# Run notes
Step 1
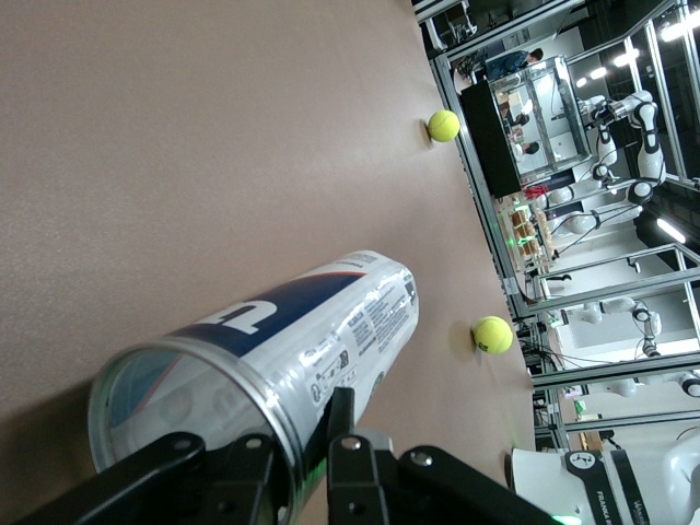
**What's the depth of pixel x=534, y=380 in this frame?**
1336 mm

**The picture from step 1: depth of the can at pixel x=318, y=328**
161 mm

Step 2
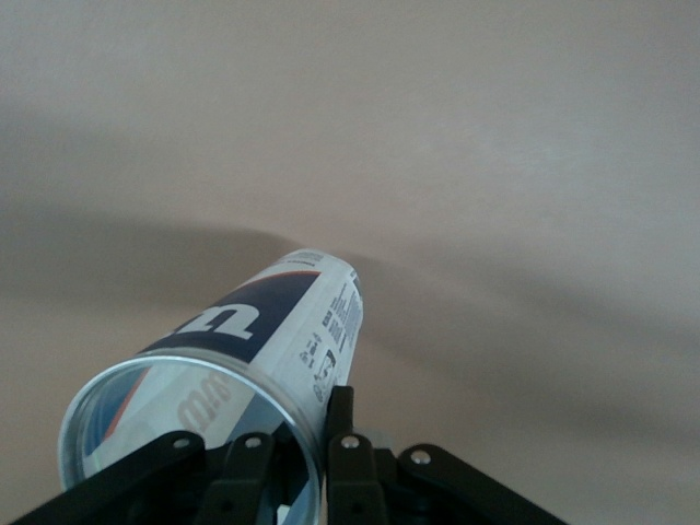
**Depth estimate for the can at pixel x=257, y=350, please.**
133 mm

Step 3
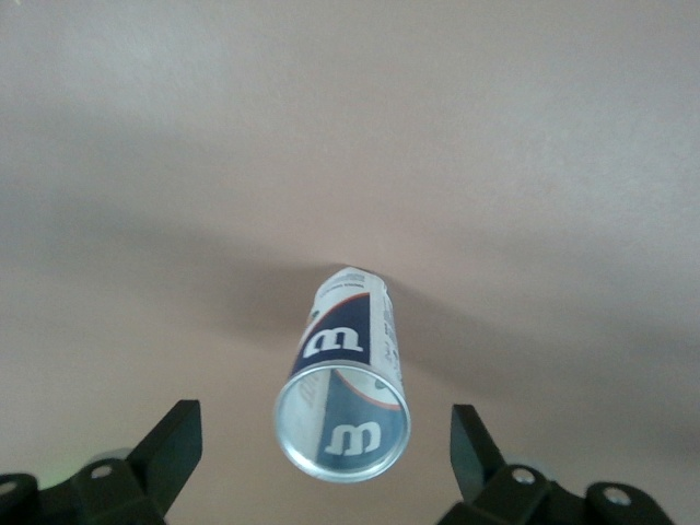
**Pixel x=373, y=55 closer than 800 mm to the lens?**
Yes

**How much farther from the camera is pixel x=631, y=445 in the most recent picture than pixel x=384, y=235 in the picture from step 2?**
93 mm

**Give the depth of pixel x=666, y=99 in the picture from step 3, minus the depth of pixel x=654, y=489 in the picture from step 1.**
-206 mm

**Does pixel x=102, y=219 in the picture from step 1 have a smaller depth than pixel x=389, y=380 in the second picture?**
Yes

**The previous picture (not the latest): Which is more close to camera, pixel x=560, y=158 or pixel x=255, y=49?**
Pixel x=255, y=49

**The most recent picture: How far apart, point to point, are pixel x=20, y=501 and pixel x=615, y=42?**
469 mm

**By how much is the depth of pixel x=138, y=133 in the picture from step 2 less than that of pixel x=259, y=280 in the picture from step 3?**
104 mm

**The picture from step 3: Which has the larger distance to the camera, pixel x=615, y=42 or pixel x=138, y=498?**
Pixel x=615, y=42

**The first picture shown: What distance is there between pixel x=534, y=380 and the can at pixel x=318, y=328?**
1356 mm

